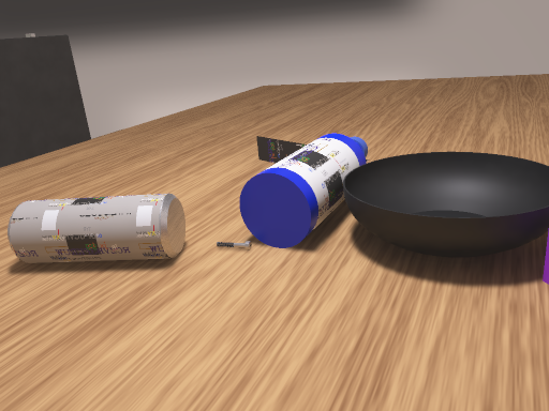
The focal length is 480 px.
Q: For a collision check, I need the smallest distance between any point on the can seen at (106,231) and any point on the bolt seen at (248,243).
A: 2.8 cm
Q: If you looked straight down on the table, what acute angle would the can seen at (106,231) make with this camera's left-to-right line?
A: 6 deg
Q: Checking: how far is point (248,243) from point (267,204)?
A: 3.6 cm
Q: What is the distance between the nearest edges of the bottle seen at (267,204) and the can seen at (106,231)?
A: 5.0 cm
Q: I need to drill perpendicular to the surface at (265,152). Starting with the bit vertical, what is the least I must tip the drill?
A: 90 deg
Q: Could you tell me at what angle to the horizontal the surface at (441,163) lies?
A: 79 deg
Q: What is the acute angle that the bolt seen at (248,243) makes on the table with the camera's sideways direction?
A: 16 deg
